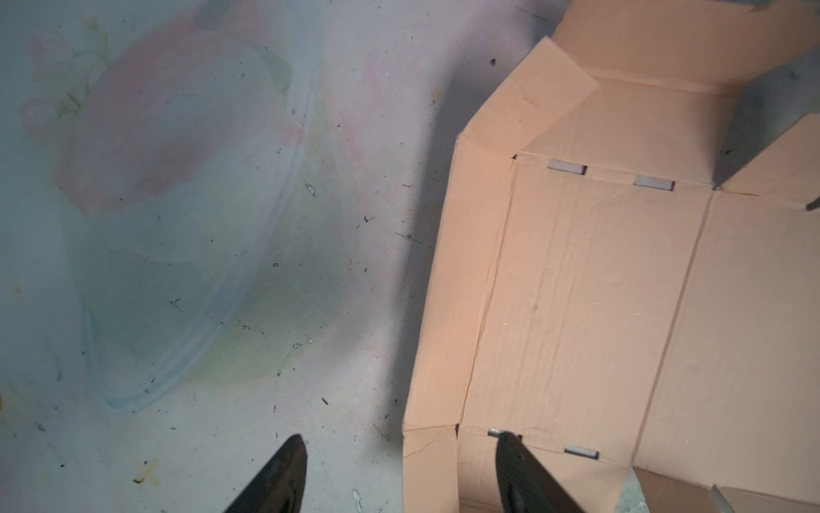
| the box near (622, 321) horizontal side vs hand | right |
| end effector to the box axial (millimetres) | 70 |
